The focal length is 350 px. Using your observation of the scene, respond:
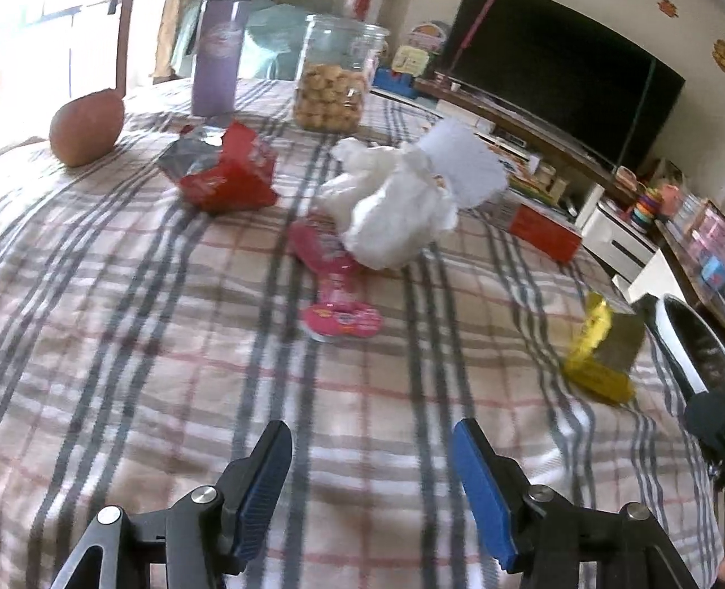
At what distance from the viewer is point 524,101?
144.1 centimetres

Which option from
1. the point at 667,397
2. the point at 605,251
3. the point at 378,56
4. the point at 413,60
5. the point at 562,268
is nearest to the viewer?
the point at 667,397

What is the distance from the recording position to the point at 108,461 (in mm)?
99

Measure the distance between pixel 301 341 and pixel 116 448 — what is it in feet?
0.327

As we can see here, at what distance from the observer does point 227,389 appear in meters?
0.139

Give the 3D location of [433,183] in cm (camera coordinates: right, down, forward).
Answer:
(4.1, -6.6, 19.4)

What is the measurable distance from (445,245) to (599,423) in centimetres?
16.5

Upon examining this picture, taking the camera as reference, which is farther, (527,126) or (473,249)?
(527,126)

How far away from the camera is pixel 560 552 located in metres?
0.046

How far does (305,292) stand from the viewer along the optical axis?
18.3cm

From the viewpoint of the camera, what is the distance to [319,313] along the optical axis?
0.523 feet

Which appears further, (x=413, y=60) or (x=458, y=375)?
(x=413, y=60)

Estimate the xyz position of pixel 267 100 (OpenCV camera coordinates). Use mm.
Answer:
(-145, -303, 464)

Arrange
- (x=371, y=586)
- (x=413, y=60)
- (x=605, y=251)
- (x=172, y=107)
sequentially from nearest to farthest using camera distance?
(x=371, y=586)
(x=172, y=107)
(x=605, y=251)
(x=413, y=60)

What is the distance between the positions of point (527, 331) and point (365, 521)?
0.160 metres

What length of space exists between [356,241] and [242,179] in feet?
0.298

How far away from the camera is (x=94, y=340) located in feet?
0.437

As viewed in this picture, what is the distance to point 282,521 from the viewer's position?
0.104m

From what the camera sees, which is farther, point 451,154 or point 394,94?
point 394,94

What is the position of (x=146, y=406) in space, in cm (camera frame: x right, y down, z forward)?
(-9.2, 4.4, 12.1)

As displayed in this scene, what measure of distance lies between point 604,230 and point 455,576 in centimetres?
175.1

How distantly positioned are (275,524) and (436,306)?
14.5 cm

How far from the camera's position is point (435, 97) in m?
1.638
